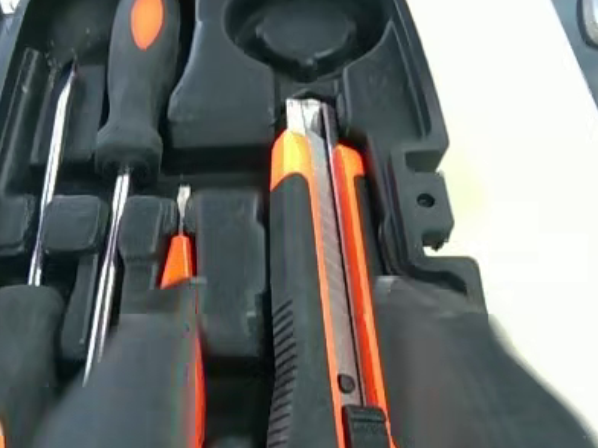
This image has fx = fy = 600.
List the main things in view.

Utility knife, screwdrivers, black molded case, white surface, blurry gripper fingers.

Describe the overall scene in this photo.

An open black molded tool case holds several hand tools in fitted slots, including screwdrivers and an orange and black utility knife. The case rests beside a bright white surface on the right. Blurry dark shapes, probably the gripper's fingers, reach in from the bottom of the view.

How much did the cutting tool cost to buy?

I can't tell its price from the photo.

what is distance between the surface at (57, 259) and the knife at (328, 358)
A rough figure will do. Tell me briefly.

About 83 mm, straight-line.

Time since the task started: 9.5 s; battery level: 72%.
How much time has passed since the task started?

9.5 s have passed since the task started.

